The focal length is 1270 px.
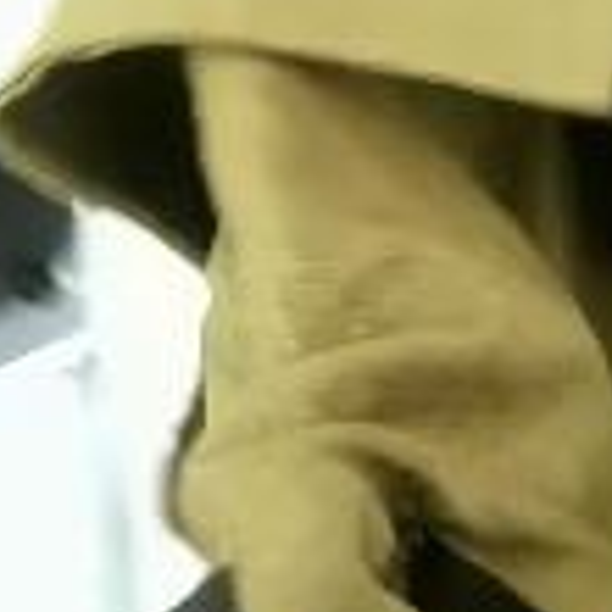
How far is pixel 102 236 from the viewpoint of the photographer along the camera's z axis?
0.651 meters

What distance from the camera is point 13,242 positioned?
644mm

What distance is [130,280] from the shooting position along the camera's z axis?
0.626 metres

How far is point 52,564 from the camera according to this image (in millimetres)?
562

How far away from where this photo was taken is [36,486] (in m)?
0.591

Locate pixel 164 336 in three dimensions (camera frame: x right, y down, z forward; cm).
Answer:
(-6.6, 1.4, 59.6)

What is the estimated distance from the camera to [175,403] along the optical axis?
0.571 metres

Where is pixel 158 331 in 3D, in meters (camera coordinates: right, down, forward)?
(-0.069, 0.012, 0.600)

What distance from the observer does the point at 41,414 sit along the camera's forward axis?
612 millimetres

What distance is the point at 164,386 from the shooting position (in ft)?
1.905

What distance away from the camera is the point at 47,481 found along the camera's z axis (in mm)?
589

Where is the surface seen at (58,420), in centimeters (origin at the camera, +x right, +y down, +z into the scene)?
(-11.7, 5.4, 60.4)
